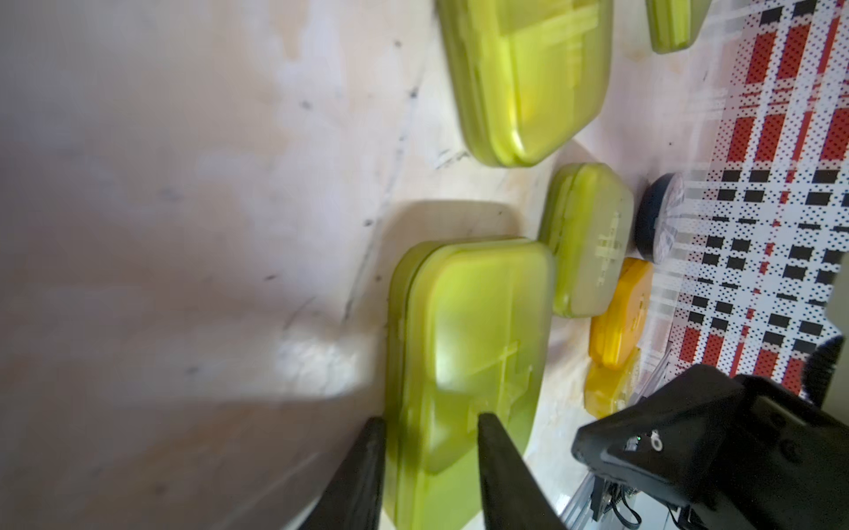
1. What does the arm have to do, in the gripper's frame, to bring its fingertips to the central lime pillbox seen at (469, 322)?
(A) 0.5 inches to the right, 1.3 inches down and 0.4 inches forward (B) 0.5 inches to the right, 1.3 inches up and 0.4 inches forward
(B)
